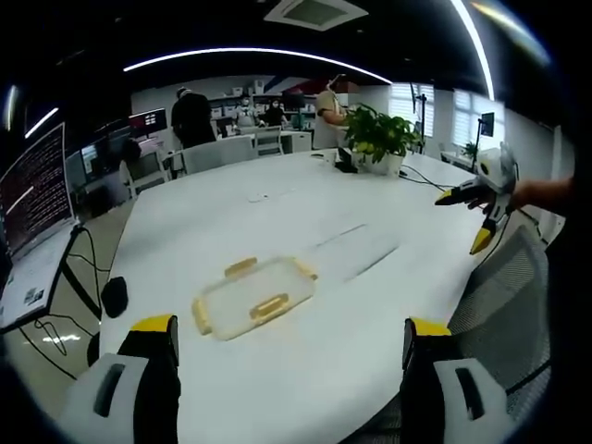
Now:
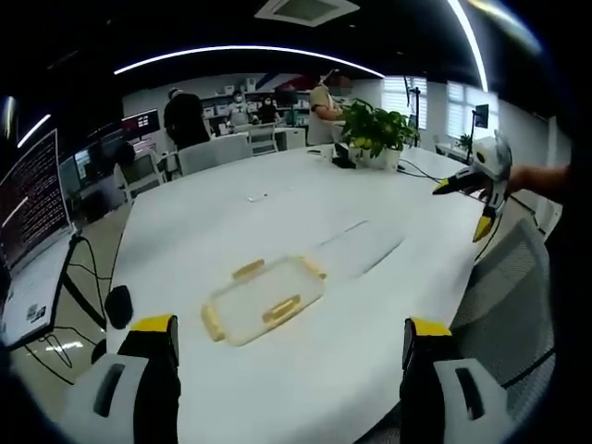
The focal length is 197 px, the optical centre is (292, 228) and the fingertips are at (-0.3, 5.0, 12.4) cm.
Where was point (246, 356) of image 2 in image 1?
[234, 352]
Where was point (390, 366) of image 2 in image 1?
[391, 372]
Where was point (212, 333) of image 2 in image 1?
[200, 327]
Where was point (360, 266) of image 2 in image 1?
[353, 269]
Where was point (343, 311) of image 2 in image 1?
[332, 312]
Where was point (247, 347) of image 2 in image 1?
[234, 342]
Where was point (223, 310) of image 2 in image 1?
[213, 305]
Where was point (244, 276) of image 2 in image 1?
[234, 274]
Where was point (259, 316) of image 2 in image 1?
[247, 313]
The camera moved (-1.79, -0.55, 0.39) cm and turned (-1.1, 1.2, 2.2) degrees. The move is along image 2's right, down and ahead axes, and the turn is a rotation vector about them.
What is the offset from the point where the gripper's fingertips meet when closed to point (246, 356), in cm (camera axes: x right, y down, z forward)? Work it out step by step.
In image 1: (234, 352)
Lens distortion: too large to triangulate
Estimated depth ≈ 20.8 cm
Right of the camera ≈ -5.9 cm
Down from the camera ≈ 16.4 cm
Offset = (right, down, depth) - fingertips = (-5.9, 16.4, 20.8) - (-0.3, 5.0, 12.4) = (-5.6, 11.4, 8.4) cm
Between the fingers? no
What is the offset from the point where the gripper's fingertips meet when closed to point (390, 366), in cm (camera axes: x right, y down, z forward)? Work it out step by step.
In image 1: (391, 372)
Lens distortion: too large to triangulate
Estimated depth ≈ 17.8 cm
Right of the camera ≈ 12.3 cm
Down from the camera ≈ 17.3 cm
Offset = (right, down, depth) - fingertips = (12.3, 17.3, 17.8) - (-0.3, 5.0, 12.4) = (12.6, 12.3, 5.4) cm
Between the fingers? no
